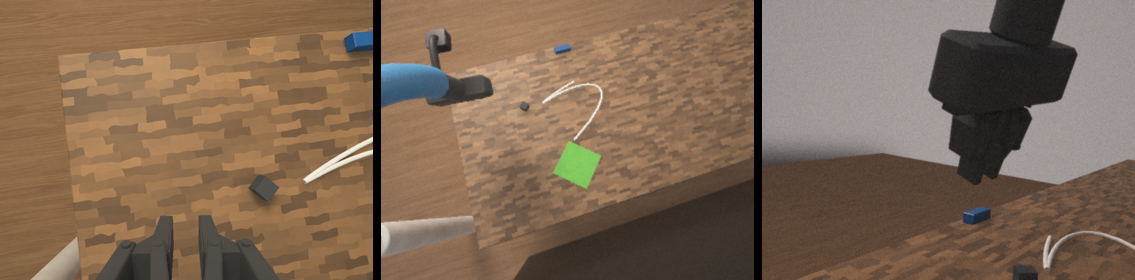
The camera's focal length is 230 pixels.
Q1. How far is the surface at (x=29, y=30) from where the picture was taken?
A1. Maybe 1024 mm.

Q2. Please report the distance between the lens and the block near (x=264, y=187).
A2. Looks like 263 mm.

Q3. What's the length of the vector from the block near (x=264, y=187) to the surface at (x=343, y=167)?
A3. It comes to 119 mm.

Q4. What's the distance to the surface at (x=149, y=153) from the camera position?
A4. It's about 272 mm away.

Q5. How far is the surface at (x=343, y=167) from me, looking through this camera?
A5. Close to 298 mm.

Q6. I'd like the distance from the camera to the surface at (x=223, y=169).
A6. Depth: 280 mm.

